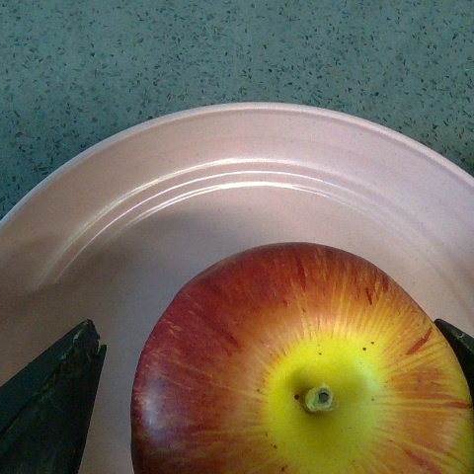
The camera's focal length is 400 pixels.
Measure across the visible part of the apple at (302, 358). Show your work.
True size ≈ 6.4 cm
Opposite edges: (139, 358), (455, 358)
Apparent size = 455 - 139 = 316 px
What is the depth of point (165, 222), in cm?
14.4
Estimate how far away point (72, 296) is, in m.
0.133
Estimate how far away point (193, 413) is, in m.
0.071
